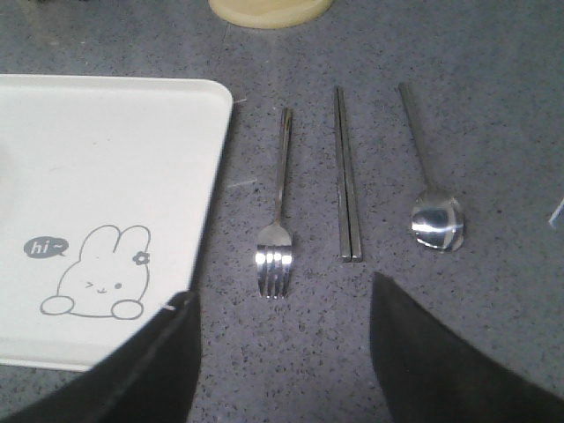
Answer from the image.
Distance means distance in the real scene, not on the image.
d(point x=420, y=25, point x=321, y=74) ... 13 cm.
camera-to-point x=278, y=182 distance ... 34 cm.
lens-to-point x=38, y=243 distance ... 31 cm.
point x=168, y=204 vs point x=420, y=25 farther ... Point x=420, y=25.
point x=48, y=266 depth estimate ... 30 cm.
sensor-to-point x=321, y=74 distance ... 42 cm.
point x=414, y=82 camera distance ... 41 cm.
